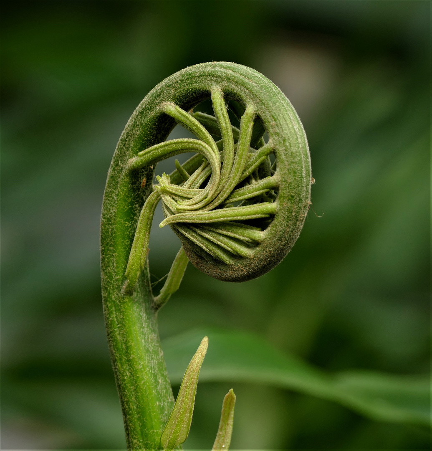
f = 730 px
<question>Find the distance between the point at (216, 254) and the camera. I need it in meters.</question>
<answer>0.150 meters</answer>
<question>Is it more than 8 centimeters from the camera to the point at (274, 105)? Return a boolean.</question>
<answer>true</answer>
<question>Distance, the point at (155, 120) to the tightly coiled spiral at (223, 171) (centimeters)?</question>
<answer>1.9 centimeters</answer>
